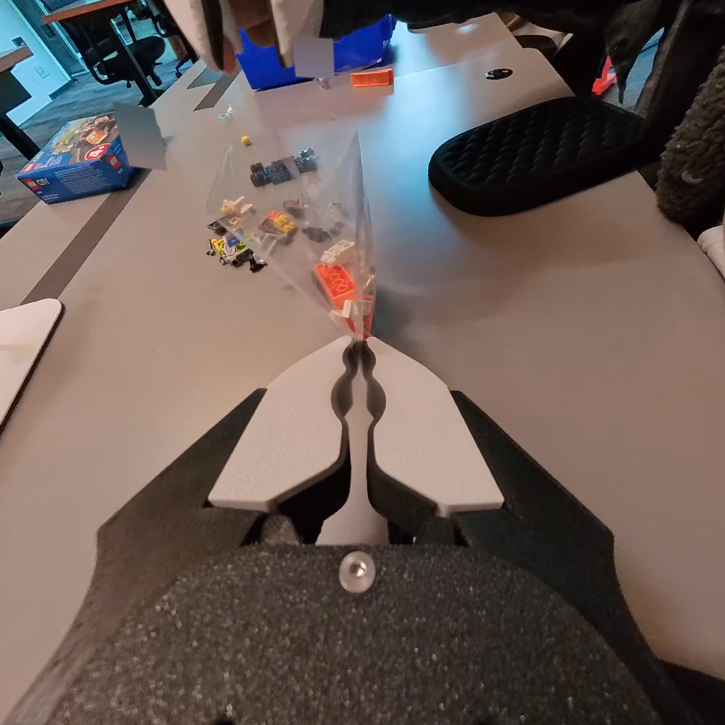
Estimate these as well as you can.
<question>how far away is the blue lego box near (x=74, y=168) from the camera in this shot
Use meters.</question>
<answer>About 0.417 meters.</answer>
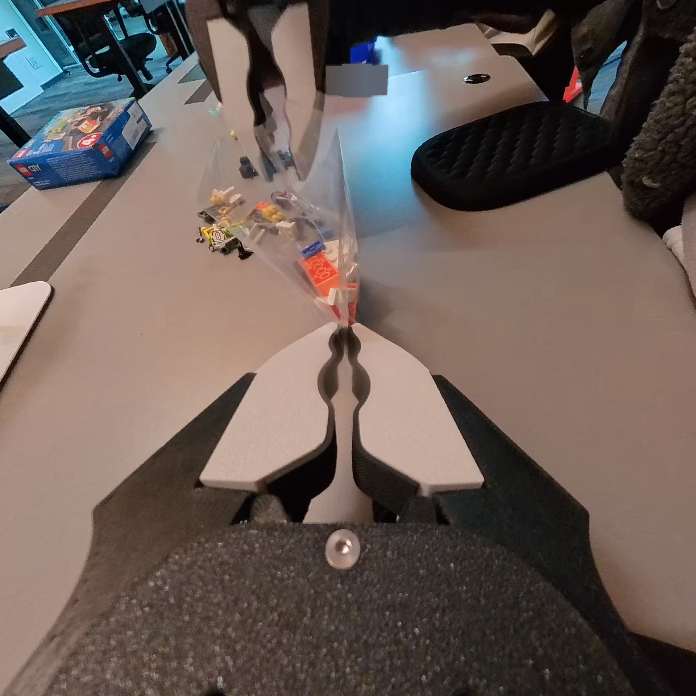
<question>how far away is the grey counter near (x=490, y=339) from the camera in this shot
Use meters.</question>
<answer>About 0.200 meters.</answer>
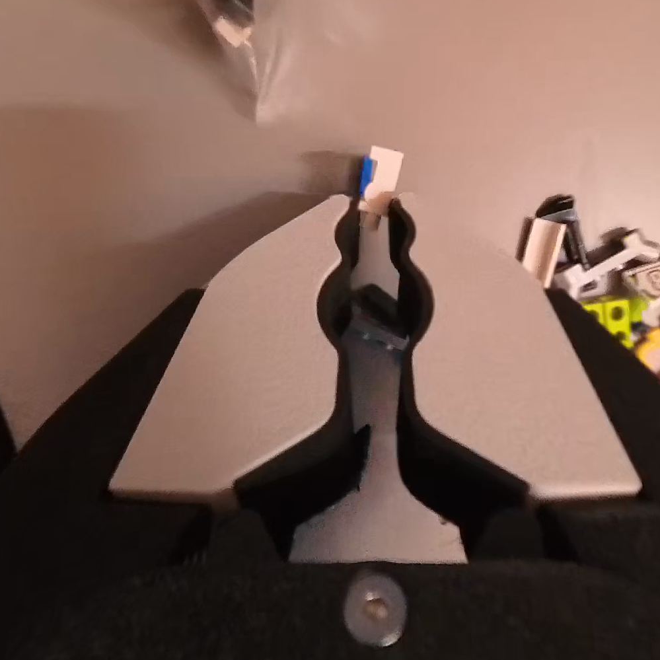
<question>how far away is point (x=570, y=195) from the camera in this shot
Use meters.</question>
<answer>About 0.156 meters.</answer>
